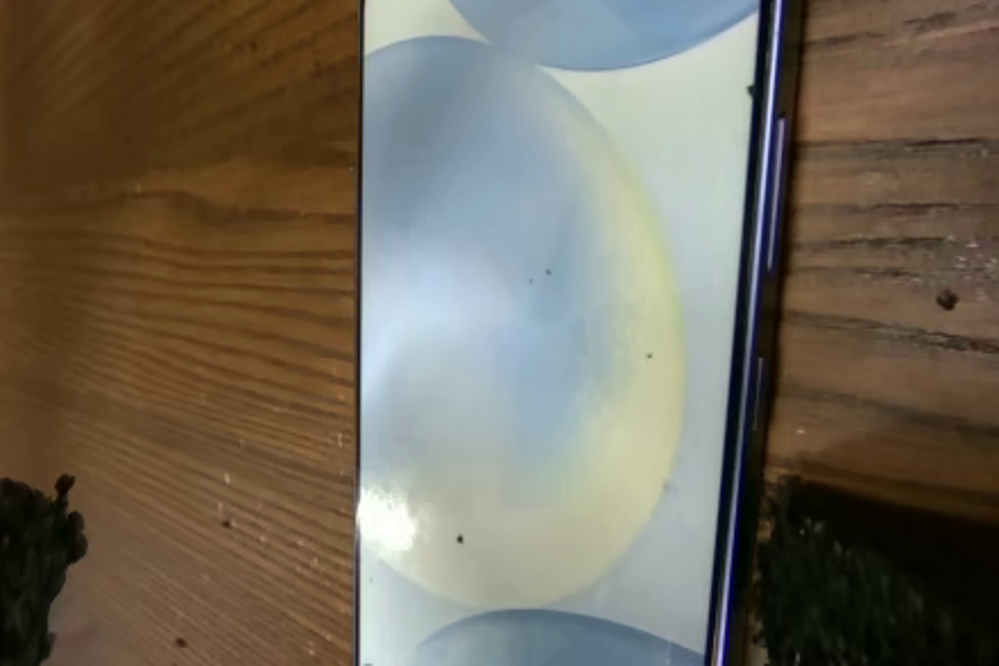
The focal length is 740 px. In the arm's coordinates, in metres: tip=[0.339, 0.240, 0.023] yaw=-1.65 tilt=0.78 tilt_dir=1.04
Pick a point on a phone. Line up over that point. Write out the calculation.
Phone: pixel (578, 44)
Where the gripper would land: (540, 462)
Gap right in the picture: about 0.004 m
Gap up in the picture: about 0.064 m
Picture right, in the arm's axes = (cos(yaw), sin(yaw)) = (cos(-1.65), sin(-1.65)) = (-0.079, -0.997)
Picture up, in the arm's axes = (-sin(yaw), cos(yaw)) = (0.997, -0.079)
Move = gap right * picture right + gap up * picture up = 0.004 * (-0.079, -0.997) + 0.064 * (0.997, -0.079) = (0.063, -0.009) m
Goal = tip + move = (0.339, 0.240) + (0.063, -0.009) = (0.402, 0.231) m
Length of the move = sqrt(0.063^2 + (-0.009)^2) = 0.064 m
Lined up before the move (within 0.02 m)? 0.064 >= 0.02, so no
